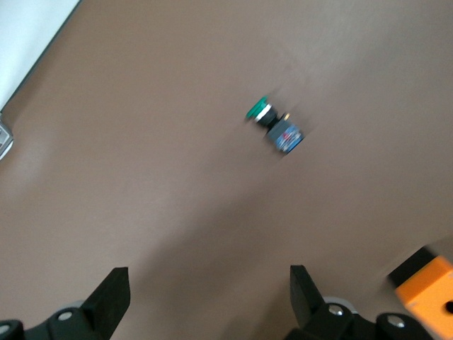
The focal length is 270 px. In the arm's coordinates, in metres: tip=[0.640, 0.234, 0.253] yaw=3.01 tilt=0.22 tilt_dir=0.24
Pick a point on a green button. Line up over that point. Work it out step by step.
Green button: at (274, 125)
Spot straight below the gripper: (254, 177)
Gap right in the image ≈ 0.029 m
Gap up in the image ≈ 0.078 m
Image right, in the arm's axes = (cos(yaw), sin(yaw)) = (cos(3.01), sin(3.01)) = (-0.991, 0.131)
Image up, in the arm's axes = (-sin(yaw), cos(yaw)) = (-0.131, -0.991)
Move = gap right · image right + gap up · image up = 0.029 · (-0.991, 0.131) + 0.078 · (-0.131, -0.991) = (-0.039, -0.073) m
Goal = tip + move = (0.640, 0.234) + (-0.039, -0.073) = (0.601, 0.161) m
Distance to move = √((-0.039)² + (-0.073)²) = 0.083 m
Lined up to begin with (within 0.02 m)? 0.083 ≥ 0.02, so no
